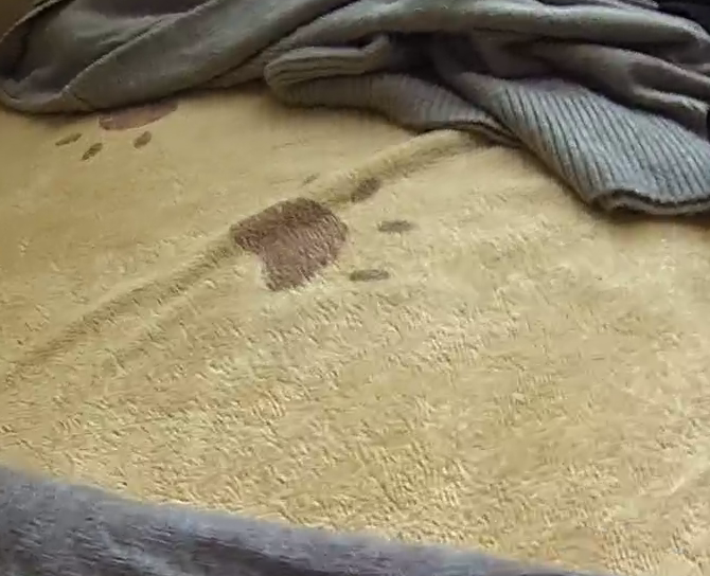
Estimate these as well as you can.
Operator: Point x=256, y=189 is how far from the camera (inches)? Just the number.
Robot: 9.5
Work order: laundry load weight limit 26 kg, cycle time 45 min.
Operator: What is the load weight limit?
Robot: 26 kg
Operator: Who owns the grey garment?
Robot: Can't tell from the photo.
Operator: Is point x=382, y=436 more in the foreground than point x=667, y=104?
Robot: Yes
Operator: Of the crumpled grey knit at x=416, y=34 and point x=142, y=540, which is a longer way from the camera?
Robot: crumpled grey knit at x=416, y=34
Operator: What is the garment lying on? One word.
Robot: Blanket
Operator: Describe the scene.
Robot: A soft yellow blanket with brown paw-print marks is spread across the view. A crumpled grey knit garment with ribbed edging lies along the top, and something grey and fuzzy runs along the bottom edge.
